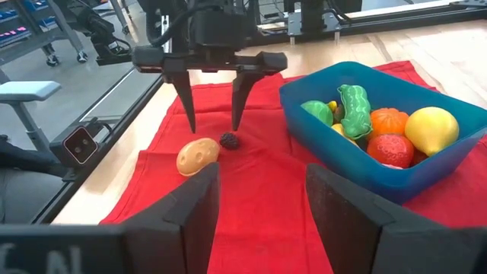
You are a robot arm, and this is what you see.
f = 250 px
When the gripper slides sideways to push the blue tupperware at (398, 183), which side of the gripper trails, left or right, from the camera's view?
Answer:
left
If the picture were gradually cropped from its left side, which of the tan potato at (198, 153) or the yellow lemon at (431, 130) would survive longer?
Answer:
the yellow lemon
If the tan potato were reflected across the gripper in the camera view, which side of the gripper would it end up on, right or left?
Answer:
right
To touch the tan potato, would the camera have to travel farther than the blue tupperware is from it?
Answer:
yes
